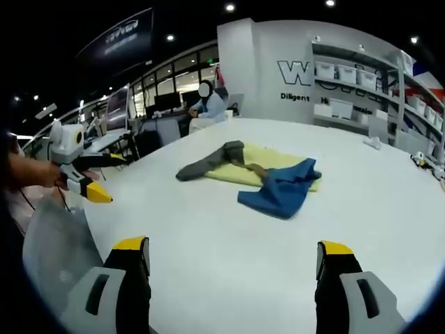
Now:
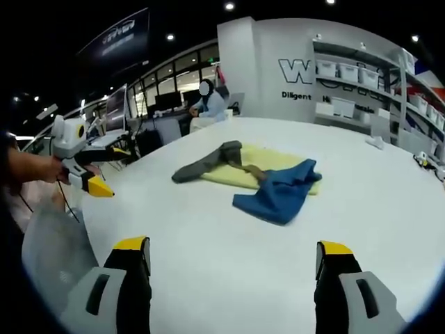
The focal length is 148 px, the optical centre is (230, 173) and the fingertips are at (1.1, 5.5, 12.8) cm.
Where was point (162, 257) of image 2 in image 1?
[162, 256]
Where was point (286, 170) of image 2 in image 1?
[287, 168]
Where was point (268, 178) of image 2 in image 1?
[270, 176]
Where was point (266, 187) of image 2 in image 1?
[269, 184]
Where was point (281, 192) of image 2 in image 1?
[283, 189]
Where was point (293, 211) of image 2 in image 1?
[295, 206]
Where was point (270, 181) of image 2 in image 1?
[272, 179]
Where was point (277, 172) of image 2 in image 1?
[279, 170]
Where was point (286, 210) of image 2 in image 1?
[289, 205]
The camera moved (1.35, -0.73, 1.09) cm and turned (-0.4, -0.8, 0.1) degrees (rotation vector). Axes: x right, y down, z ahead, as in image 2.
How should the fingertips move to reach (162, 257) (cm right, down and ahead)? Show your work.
In image 1: (162, 256)
Lens distortion: too large to triangulate
Depth by eye ≈ 19.1 cm
Right of the camera ≈ -11.1 cm
Down from the camera ≈ 13.6 cm
Offset = (right, down, depth) − fingertips = (-11.1, 13.6, 19.1) − (1.1, 5.5, 12.8) = (-12.2, 8.1, 6.3) cm
Would the fingertips close on that exact spot? no
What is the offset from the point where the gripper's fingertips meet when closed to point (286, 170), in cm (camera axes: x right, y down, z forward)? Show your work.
In image 1: (287, 168)
Lens distortion: small
Without the rotation = (287, 168) rotated by (0.4, 0.8, -0.1) degrees = (289, 167)
Shift in x = 289 − 286 = 3 px, too small to triangulate
Depth by eye ≈ 34.4 cm
Right of the camera ≈ 13.6 cm
Down from the camera ≈ -0.9 cm
Offset = (right, down, depth) − fingertips = (13.6, -0.9, 34.4) − (1.1, 5.5, 12.8) = (12.5, -6.4, 21.6) cm
Would the fingertips close on that exact spot? no
